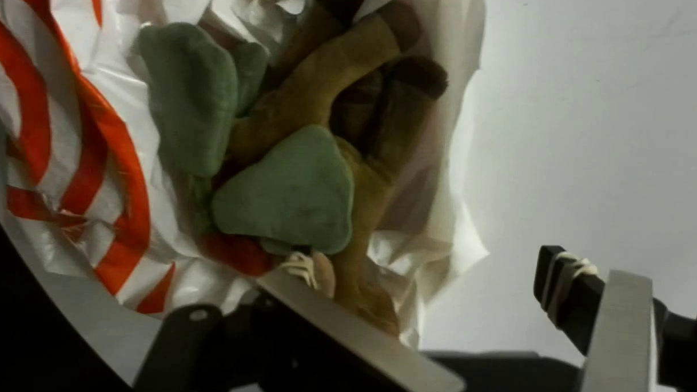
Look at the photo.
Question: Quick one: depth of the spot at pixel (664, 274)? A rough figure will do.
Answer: About 0.27 m.

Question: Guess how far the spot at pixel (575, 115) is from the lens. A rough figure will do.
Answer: About 0.24 m.

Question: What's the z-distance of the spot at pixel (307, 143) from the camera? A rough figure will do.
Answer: About 0.21 m.

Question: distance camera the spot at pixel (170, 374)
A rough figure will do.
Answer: About 0.08 m.

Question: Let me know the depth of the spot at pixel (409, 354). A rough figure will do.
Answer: About 0.08 m.

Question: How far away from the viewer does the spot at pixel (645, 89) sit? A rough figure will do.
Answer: About 0.23 m.

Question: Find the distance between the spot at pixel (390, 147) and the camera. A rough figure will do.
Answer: About 0.24 m.

